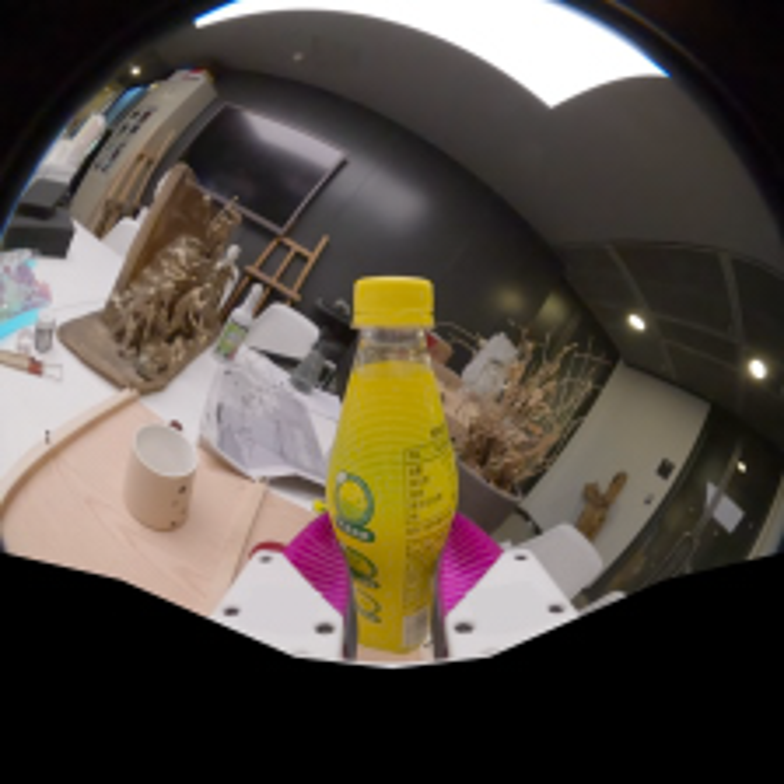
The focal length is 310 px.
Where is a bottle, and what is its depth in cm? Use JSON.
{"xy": [393, 474], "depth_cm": 10.0}
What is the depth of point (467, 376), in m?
2.359
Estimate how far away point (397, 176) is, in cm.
215.8
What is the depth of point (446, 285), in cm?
253.2
